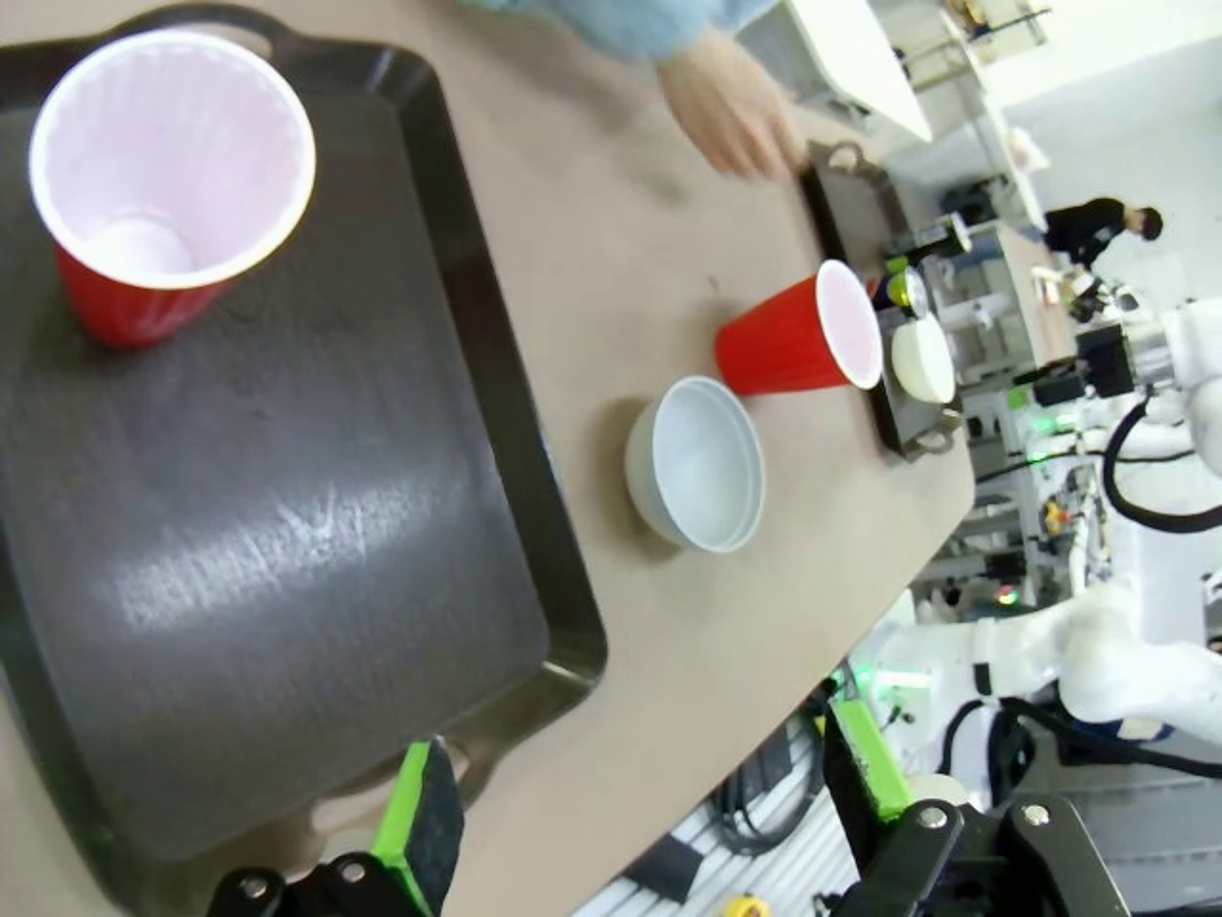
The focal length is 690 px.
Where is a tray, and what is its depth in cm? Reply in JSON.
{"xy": [291, 558], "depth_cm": 29.6}
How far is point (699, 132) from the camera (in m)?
0.456
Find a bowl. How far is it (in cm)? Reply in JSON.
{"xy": [694, 459], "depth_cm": 47.2}
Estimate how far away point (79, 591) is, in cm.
22.1
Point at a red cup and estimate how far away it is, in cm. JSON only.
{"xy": [808, 339], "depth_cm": 45.3}
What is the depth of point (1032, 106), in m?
2.447
